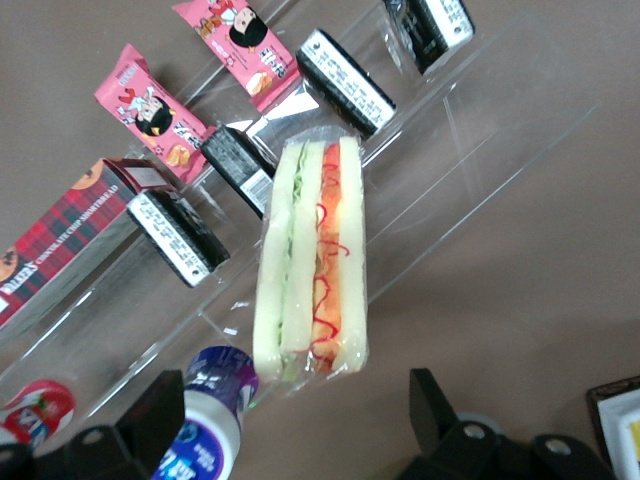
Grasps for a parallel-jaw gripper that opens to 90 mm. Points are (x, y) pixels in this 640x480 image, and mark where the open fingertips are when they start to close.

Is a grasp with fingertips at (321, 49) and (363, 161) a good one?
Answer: No

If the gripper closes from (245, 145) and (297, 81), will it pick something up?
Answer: No

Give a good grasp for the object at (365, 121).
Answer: [[286, 74], [403, 113]]

